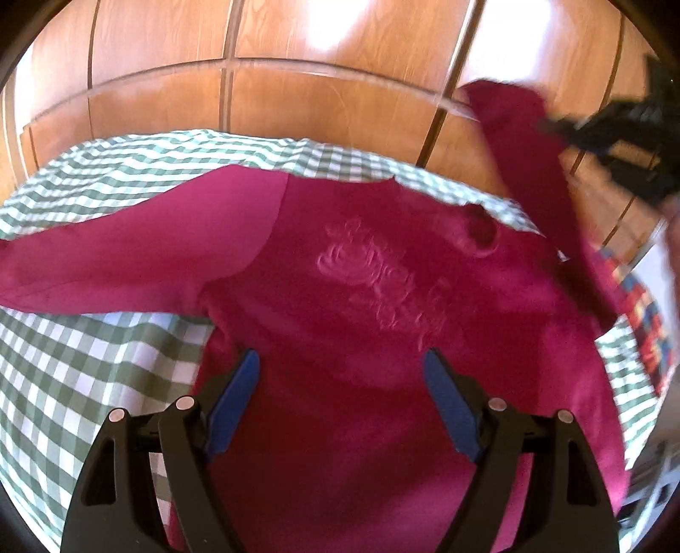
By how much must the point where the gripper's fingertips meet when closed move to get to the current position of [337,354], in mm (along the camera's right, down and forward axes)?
(-1, 6, 23)

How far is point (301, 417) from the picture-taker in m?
0.125

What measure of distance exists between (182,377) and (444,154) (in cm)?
53.9

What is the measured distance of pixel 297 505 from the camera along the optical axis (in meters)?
0.093

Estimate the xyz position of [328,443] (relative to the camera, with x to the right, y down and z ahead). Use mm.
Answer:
(-6, 82, 118)

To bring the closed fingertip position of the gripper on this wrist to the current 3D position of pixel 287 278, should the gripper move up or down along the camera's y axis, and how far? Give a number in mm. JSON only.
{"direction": "up", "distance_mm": 40}

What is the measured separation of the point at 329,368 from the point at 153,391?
0.108m

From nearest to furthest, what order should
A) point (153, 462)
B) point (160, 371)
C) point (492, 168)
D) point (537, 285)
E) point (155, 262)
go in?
1. point (153, 462)
2. point (160, 371)
3. point (155, 262)
4. point (537, 285)
5. point (492, 168)

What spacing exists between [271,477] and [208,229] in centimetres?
17.2

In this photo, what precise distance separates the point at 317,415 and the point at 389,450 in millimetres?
44

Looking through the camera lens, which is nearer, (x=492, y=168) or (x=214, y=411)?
(x=214, y=411)

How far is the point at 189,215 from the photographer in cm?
18.5

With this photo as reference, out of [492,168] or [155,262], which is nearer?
[155,262]

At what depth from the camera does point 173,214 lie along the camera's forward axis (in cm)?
18.4

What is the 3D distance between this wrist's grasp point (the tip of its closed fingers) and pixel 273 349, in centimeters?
4.2

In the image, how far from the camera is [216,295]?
0.496ft

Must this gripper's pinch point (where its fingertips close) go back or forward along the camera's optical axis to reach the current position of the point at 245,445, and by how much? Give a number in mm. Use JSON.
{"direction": "back", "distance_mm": 22}

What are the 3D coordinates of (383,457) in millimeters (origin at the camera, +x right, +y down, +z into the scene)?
(24, 92, 118)

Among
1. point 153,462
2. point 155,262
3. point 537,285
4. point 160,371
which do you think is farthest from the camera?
point 537,285

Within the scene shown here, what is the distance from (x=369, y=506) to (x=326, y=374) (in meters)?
0.081

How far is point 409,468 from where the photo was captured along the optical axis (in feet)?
0.373

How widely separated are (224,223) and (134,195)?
18.0 cm

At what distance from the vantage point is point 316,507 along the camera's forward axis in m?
0.094

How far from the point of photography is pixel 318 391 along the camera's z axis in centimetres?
13.7

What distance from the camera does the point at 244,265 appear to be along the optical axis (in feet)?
0.576

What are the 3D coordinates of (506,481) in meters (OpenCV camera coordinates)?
(0.038, 0.045, 0.038)
